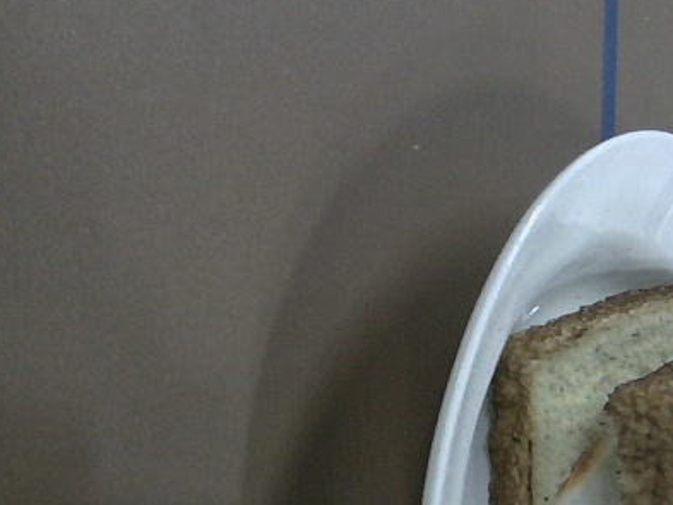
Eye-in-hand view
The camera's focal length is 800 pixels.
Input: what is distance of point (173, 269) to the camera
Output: Approximately 0.157 meters.
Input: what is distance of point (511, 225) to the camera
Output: Approximately 0.238 meters.
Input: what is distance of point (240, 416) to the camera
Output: Approximately 0.167 meters.
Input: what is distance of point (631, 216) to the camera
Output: Approximately 0.234 meters.
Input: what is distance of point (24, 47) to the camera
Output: Approximately 0.139 meters.
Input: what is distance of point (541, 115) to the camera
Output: Approximately 0.252 meters.
